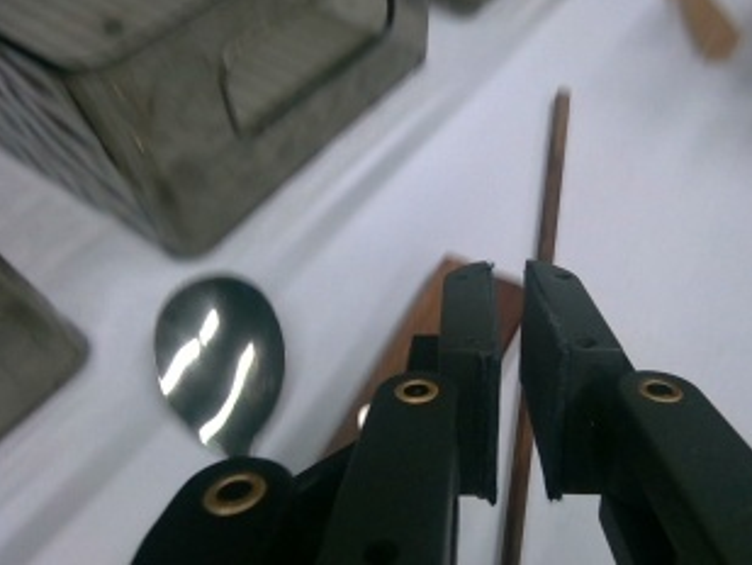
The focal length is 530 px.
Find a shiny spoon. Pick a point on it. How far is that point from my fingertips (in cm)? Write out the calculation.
Where the fingertips would meet: pixel (505, 303), depth ≈ 11.2 cm
Shiny spoon: pixel (220, 349), depth ≈ 15.1 cm
Forward = object depth - fingertip depth = 15.1 - 11.2 = 3.9 cm
Right of the fingertips ≈ -7.8 cm
Down from the fingertips ≈ 1.6 cm
Total distance = √(forward² + right² + down²) = √(3.9² + (-7.8)² + 1.6²) = 8.9 cm
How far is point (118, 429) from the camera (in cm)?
14.8
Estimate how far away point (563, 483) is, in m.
0.079
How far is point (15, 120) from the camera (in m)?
0.162
